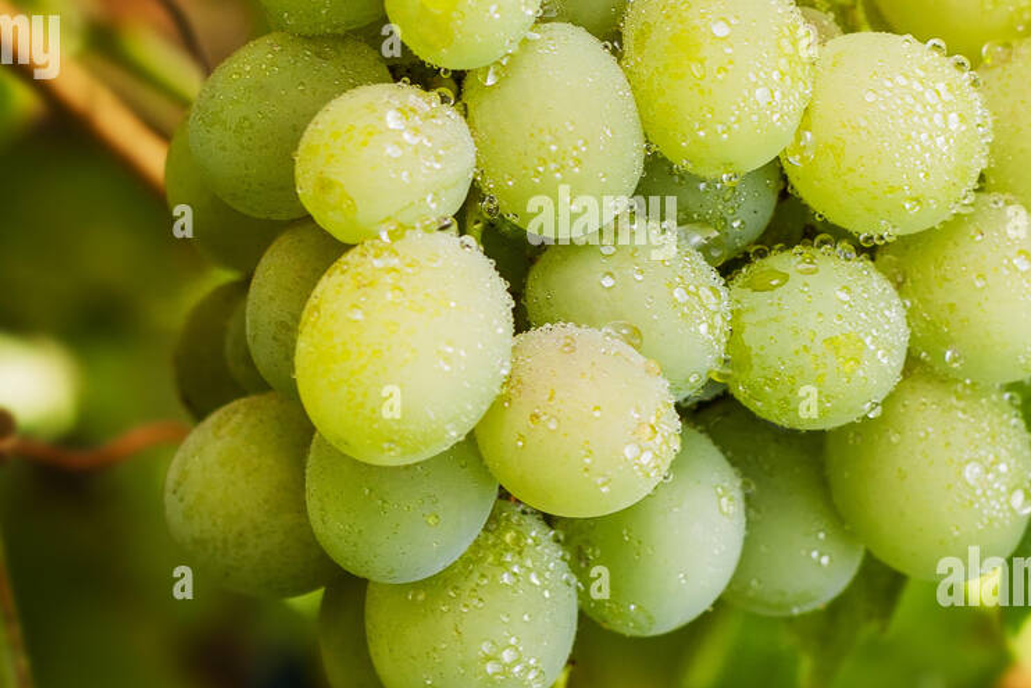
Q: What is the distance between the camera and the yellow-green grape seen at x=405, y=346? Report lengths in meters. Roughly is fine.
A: It's 0.16 meters away.
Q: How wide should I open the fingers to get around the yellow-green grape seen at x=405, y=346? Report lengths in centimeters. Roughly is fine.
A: Somewhere near 2 centimeters.
